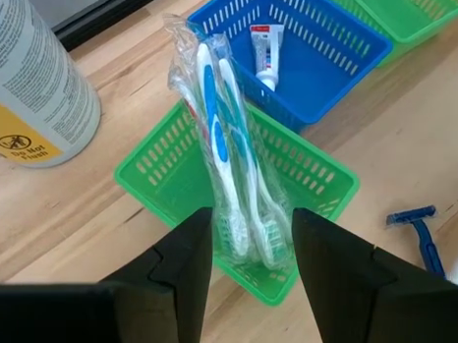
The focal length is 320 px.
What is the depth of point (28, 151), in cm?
26.8
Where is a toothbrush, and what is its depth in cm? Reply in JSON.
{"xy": [239, 239], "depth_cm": 23.5}
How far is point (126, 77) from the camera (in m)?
0.338
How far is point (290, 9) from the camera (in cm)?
32.4
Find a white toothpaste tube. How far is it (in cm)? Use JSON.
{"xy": [267, 33], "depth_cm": 33.8}
